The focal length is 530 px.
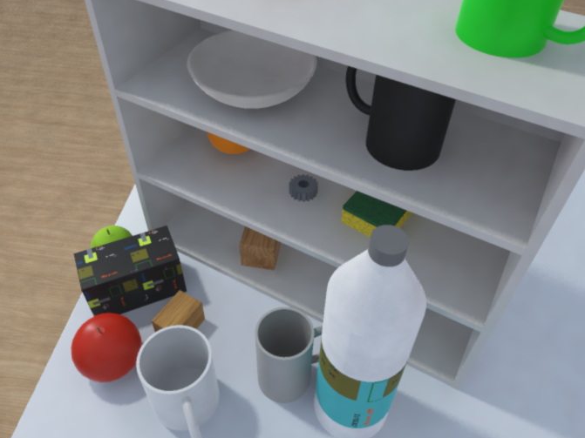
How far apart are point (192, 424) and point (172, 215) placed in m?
0.362

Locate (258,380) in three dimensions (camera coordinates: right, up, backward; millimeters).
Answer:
(-41, -195, -649)

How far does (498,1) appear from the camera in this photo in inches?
15.50

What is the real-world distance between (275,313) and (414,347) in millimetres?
201

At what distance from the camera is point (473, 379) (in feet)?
2.200

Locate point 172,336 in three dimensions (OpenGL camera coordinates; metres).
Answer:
(-0.137, -0.134, -0.610)

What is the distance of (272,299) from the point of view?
74.4cm

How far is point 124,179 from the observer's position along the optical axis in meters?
1.861

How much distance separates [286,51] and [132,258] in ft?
1.074

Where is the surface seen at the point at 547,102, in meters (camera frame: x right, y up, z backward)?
(0.185, 0.084, -0.382)

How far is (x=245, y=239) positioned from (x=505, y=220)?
36.5 centimetres

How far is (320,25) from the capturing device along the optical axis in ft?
1.478

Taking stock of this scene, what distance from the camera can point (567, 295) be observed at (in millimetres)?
757

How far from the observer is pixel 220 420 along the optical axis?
63.1cm

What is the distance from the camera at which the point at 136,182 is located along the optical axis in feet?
2.368

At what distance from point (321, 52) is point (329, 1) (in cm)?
8.1

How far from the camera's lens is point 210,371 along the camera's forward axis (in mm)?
577

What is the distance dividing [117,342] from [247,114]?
0.303m
